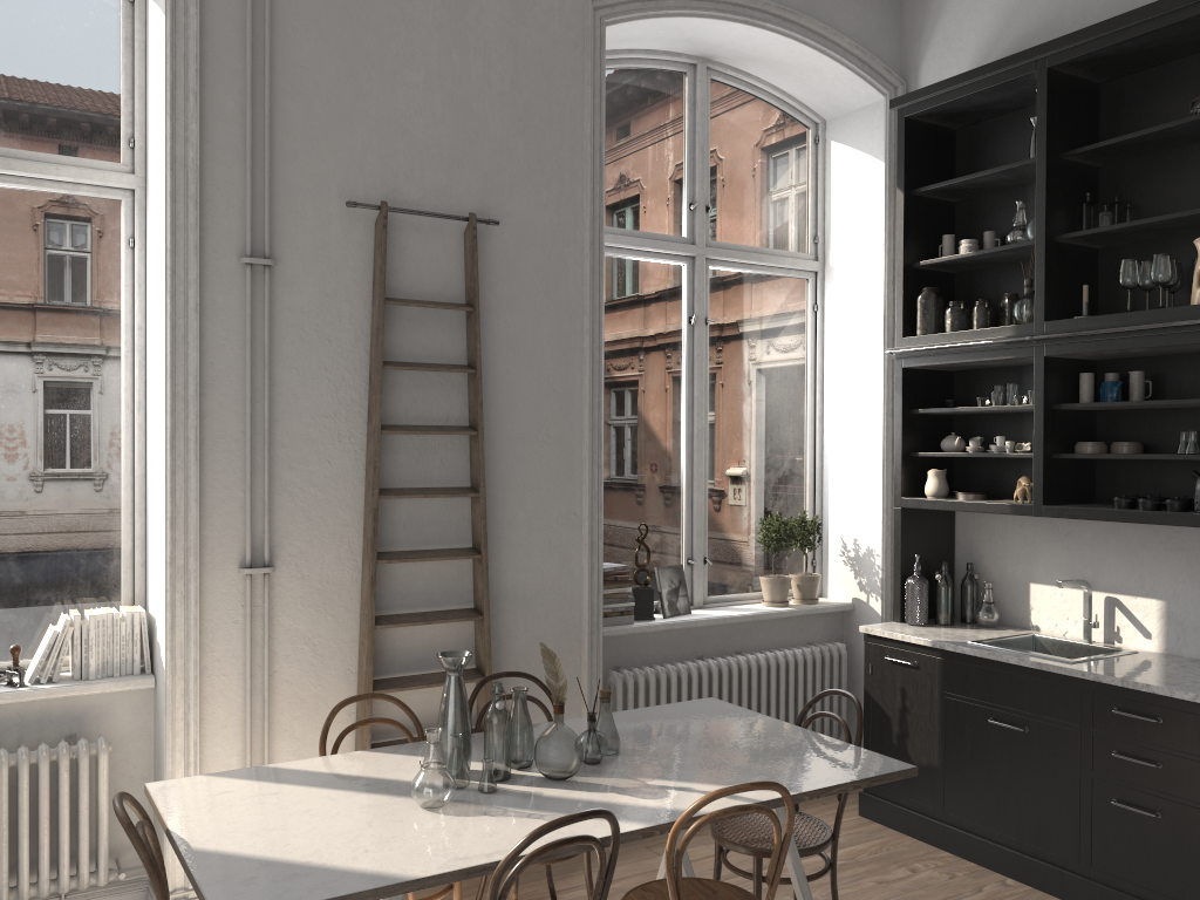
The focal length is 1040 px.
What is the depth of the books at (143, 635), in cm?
406.3
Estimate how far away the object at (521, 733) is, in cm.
339.4
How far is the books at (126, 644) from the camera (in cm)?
405.2
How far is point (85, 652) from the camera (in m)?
3.945
